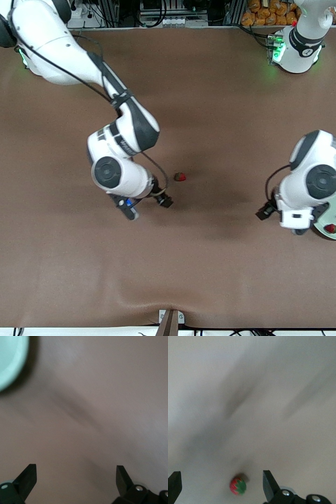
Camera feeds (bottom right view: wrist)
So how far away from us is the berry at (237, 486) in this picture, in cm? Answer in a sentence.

The range from the camera to the berry at (237, 486) is 27.8 cm.

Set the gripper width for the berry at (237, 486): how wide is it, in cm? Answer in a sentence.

Measured across, the berry at (237, 486) comes to 3.5 cm.

